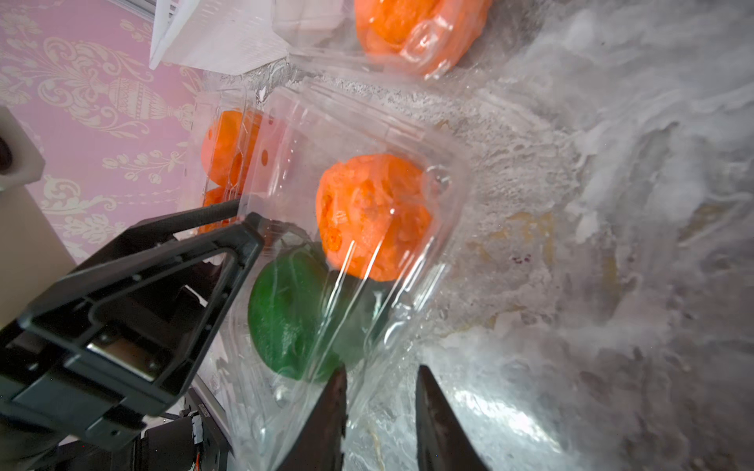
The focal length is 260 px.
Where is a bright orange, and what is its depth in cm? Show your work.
Location: (373, 211)
Edge pixels: (361, 156), (387, 280)
Size in pixels = √((387 - 361)² + (280 - 156)²) = 127 px
Actual size ≈ 6.0 cm
Depth = focal length × actual size / size in pixels = 260 × 6.0 / 127 = 12.3 cm
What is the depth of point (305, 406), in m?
0.220
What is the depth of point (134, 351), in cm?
11.4
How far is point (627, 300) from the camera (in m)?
0.092
